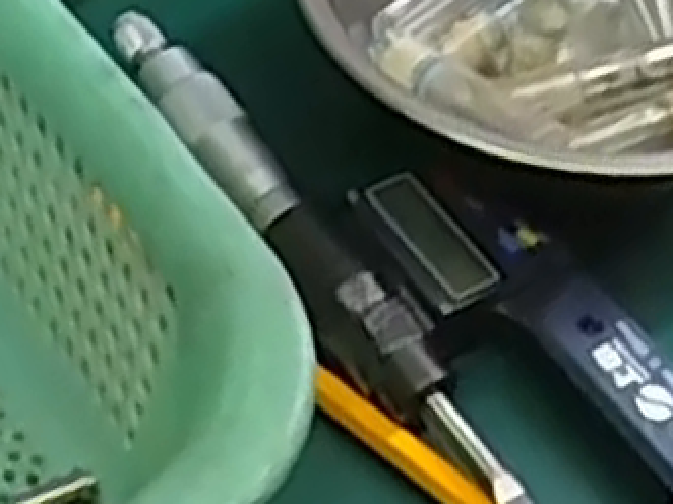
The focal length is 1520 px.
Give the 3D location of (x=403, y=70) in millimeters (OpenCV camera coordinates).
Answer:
(15, -42, 349)

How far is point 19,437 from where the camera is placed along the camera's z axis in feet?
0.996

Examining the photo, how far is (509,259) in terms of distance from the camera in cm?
32.7

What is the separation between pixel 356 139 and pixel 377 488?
0.265 feet

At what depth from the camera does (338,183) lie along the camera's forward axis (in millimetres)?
335

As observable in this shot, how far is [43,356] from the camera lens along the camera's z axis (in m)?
0.312

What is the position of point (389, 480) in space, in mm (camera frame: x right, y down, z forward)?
(11, 47, 312)

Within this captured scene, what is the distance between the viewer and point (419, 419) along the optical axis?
0.309m

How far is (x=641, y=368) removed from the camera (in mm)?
314

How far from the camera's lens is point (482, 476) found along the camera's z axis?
30.2 centimetres

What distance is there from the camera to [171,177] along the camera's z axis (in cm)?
25.8

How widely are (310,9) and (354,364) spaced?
0.077 metres

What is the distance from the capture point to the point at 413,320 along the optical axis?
0.314 m

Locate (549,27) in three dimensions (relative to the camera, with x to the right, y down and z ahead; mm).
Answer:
(51, -54, 369)

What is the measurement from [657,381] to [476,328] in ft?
0.130

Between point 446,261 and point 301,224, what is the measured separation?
0.032 meters
